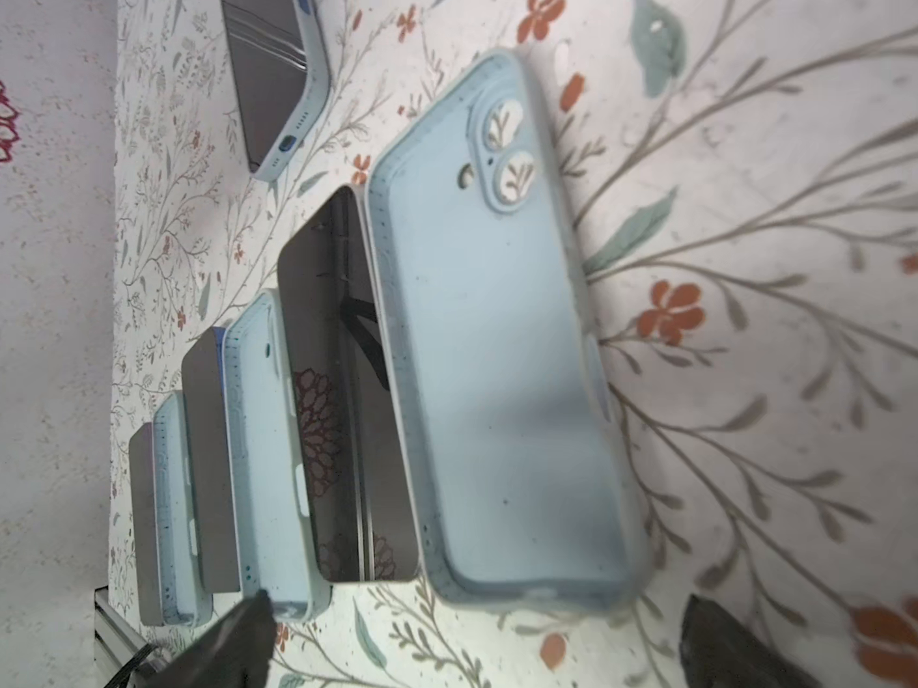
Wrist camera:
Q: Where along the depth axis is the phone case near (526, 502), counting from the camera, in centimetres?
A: 12.8
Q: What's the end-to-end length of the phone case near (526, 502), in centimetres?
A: 15.5
